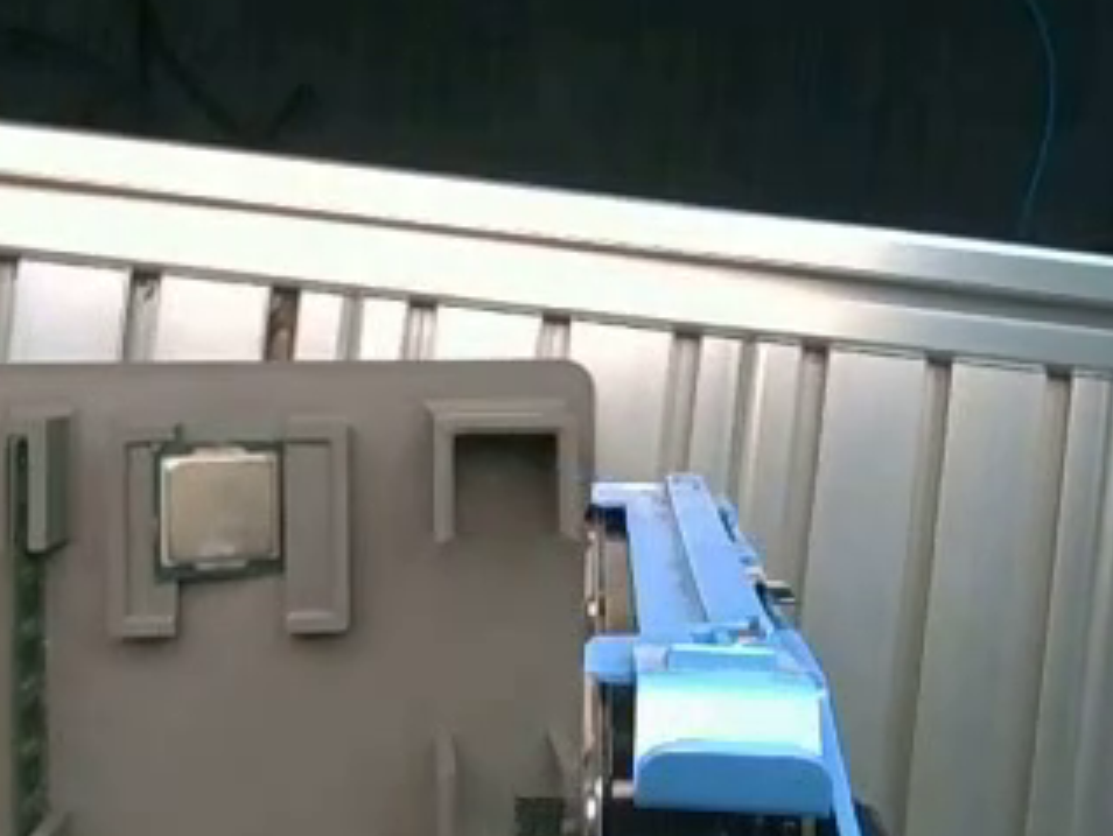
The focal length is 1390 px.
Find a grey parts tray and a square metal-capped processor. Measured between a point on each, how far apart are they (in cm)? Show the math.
Grey parts tray: pixel (218, 638), depth ≈ 39.0 cm
Square metal-capped processor: pixel (218, 501), depth ≈ 38.4 cm
Difference in the image plane ≈ 3.9 cm
Depth difference = 39.0 − 38.4 = 0.6 cm
Distance = √(difference in the image plane² + depth difference²) = √(3.9² + 0.6²) = 3.9 cm
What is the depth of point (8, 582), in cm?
37.2
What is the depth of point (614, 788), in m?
0.125
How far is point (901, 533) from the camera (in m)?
0.428
